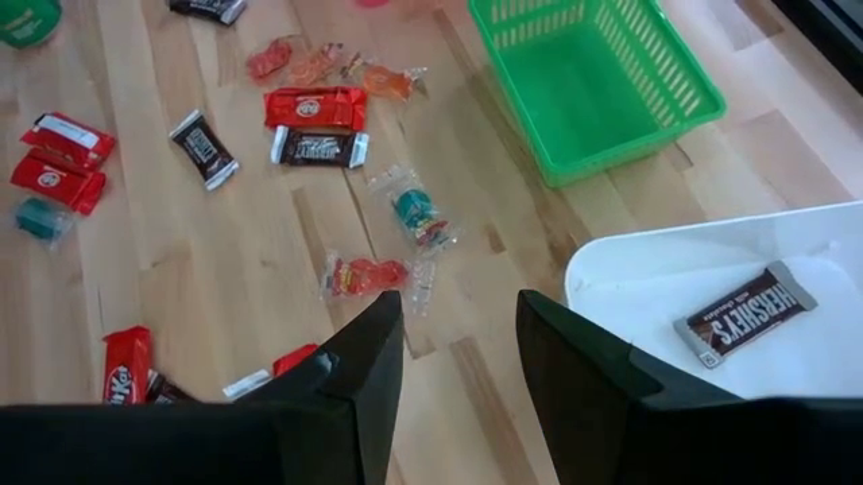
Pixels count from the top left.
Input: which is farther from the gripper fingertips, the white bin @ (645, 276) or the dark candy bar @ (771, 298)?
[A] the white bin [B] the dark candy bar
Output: [B] the dark candy bar
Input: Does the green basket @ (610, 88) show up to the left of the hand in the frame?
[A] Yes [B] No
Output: [B] No
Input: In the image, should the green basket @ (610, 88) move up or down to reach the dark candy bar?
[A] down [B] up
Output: [A] down
